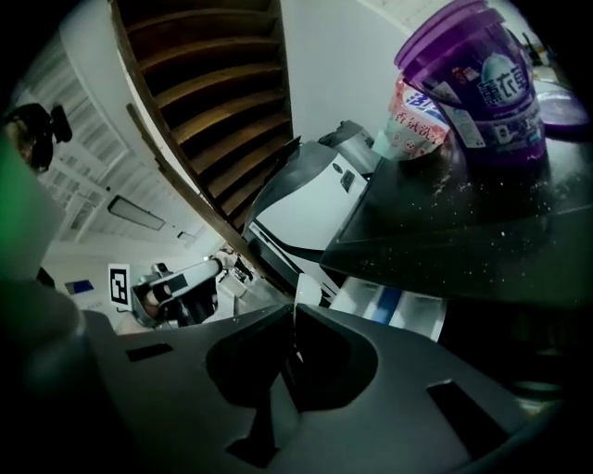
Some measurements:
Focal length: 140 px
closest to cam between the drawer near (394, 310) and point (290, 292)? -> the drawer near (394, 310)
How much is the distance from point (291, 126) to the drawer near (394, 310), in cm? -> 188.5 cm
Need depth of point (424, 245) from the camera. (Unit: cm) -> 11.2 cm
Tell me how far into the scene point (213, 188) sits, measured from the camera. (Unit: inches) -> 45.0 in
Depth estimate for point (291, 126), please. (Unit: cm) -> 140.2 cm
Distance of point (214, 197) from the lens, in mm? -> 1158 mm
